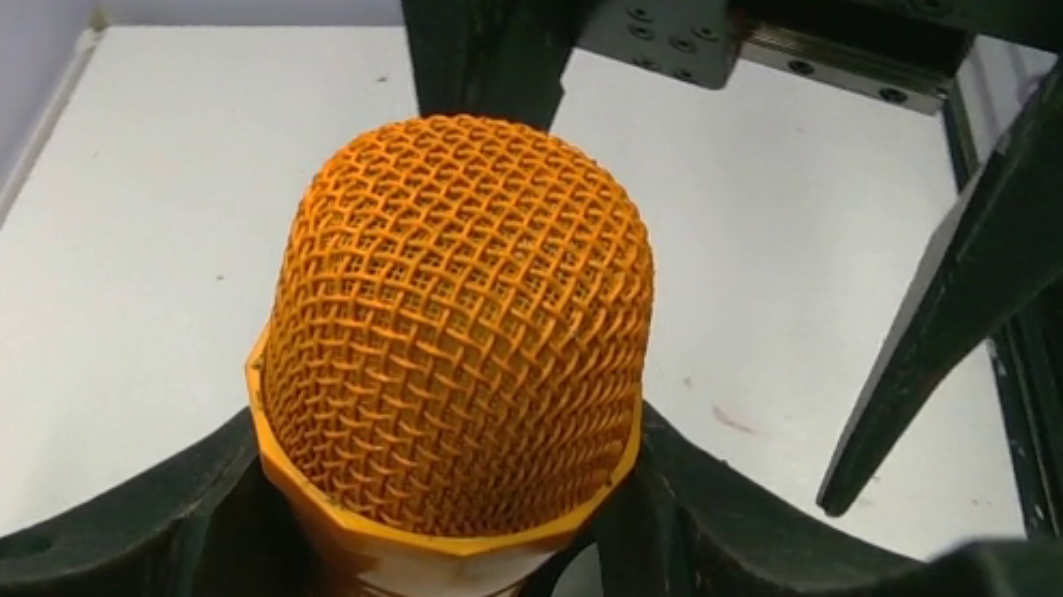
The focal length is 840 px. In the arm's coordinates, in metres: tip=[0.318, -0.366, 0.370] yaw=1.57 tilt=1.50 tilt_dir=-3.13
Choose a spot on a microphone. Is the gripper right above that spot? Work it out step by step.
Microphone: at (443, 366)
Spot straight below the gripper: (459, 395)
Gap right in the image ~ 0.007 m
Gap up in the image ~ -0.025 m, ignoring height (the point only appears above the landing spot because of the viewpoint)
Image right, in the arm's axes = (cos(yaw), sin(yaw)) = (cos(1.57), sin(1.57)) = (0.001, 1.000)
Image up, in the arm's axes = (-sin(yaw), cos(yaw)) = (-1.000, 0.001)
Move = gap right * image right + gap up * image up = 0.007 * (0.001, 1.000) + (-0.025) * (-1.000, 0.001) = (0.025, 0.007) m
Goal = tip + move = (0.318, -0.366) + (0.025, 0.007) = (0.343, -0.359) m
Length of the move = sqrt(0.025**2 + 0.007**2) = 0.026 m
Lined up (within 0.02 m)? 0.026 >= 0.02, so no
